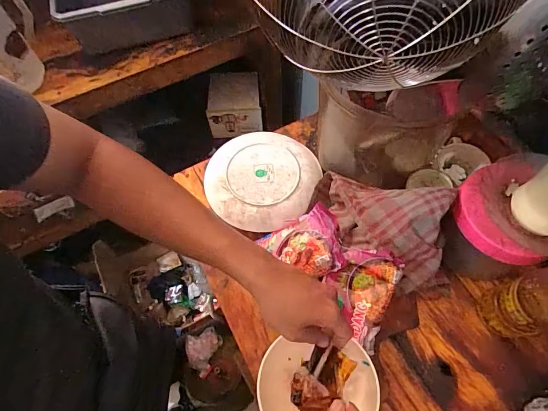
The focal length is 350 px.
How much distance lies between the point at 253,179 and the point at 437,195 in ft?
0.932

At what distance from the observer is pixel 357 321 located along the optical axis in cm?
47.6

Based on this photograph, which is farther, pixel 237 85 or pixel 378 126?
pixel 237 85

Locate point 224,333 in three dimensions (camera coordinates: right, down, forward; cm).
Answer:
(-16.7, 43.9, 118.8)

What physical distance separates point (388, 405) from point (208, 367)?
80.7cm

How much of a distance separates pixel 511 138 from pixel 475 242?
0.208 meters

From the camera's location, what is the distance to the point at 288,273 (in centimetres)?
38.8

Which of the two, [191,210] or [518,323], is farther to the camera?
[518,323]

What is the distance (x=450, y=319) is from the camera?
0.534 metres

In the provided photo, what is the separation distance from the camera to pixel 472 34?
0.259 m

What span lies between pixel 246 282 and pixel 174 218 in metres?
0.107

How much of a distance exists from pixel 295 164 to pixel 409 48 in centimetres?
34.9

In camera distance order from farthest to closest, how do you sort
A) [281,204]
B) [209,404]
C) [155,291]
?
[155,291]
[209,404]
[281,204]

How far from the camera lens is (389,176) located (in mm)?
584

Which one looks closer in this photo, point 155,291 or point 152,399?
point 152,399

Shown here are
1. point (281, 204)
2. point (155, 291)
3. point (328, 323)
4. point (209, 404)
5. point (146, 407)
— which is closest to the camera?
point (328, 323)

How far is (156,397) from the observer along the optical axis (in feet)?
1.414

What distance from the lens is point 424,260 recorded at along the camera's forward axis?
477mm

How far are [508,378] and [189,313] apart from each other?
113.3 cm

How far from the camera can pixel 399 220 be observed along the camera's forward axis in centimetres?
46.9

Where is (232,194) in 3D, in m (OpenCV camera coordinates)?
(-0.068, -0.018, 0.575)

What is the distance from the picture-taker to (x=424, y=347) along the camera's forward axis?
1.687 feet

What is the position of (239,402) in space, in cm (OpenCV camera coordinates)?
(-11.3, 64.1, 113.0)
